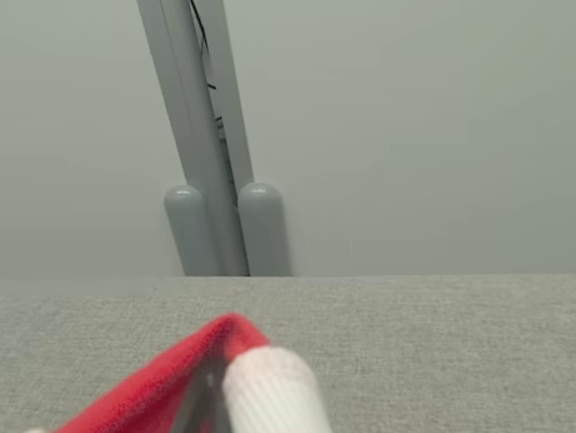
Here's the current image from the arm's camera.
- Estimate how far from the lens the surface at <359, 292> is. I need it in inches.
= 9.8
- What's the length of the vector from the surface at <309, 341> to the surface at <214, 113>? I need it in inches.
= 13.9
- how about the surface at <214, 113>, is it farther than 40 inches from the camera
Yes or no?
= no
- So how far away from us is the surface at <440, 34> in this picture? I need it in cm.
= 46.9
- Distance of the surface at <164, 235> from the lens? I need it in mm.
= 609
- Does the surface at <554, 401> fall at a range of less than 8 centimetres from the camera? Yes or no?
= no
